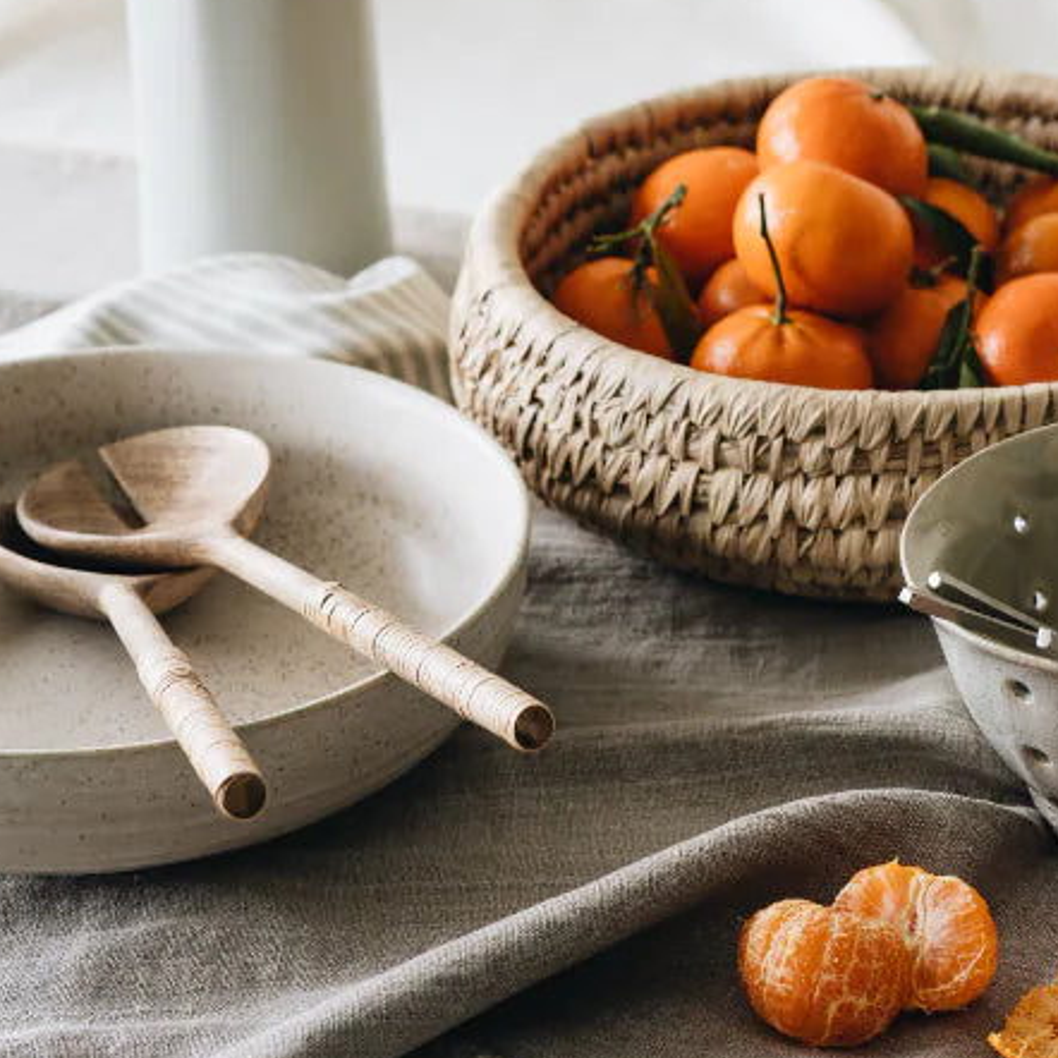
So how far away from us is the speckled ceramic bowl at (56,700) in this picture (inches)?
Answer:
The camera is separated from the speckled ceramic bowl at (56,700) by 56.4 in.
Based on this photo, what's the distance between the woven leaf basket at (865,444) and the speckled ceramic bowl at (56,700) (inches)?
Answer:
The speckled ceramic bowl at (56,700) lies at a distance from the woven leaf basket at (865,444) of about 9.3 in.
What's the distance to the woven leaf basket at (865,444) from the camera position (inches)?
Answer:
The woven leaf basket at (865,444) is at a depth of 58.0 in.
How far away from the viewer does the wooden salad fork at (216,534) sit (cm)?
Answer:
The z-distance from the camera to the wooden salad fork at (216,534) is 144.2 cm.
